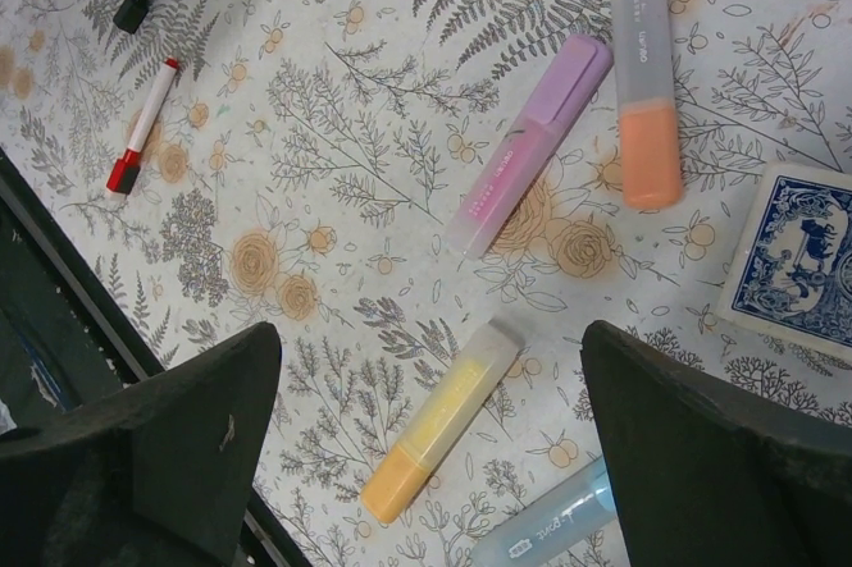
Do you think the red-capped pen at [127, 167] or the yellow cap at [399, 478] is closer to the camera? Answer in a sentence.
Between the red-capped pen at [127, 167] and the yellow cap at [399, 478], the one more in the foreground is the yellow cap.
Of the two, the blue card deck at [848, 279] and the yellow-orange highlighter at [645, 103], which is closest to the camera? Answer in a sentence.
Of the two, the blue card deck at [848, 279] and the yellow-orange highlighter at [645, 103], the one nearest the camera is the blue card deck.
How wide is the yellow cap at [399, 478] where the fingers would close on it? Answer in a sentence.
Side to side, the width of the yellow cap at [399, 478] is about 2.4 centimeters.
